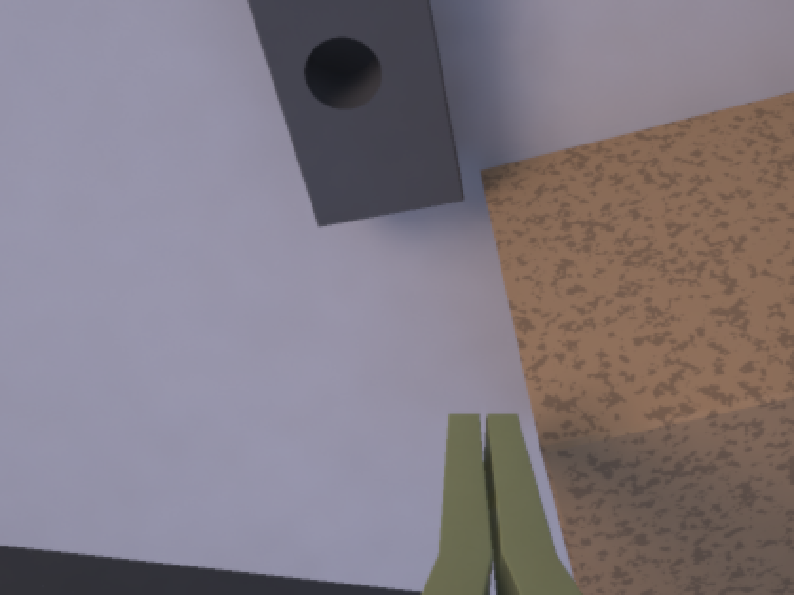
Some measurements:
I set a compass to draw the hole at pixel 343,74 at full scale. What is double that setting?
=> Around 0.015 meters.
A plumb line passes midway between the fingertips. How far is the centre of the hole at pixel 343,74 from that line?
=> Around 0.028 meters.
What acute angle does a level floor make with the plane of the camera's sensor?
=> Around 39 deg.
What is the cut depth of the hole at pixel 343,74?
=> Around 0.016 meters.
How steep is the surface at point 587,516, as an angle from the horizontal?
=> Around 0 deg.
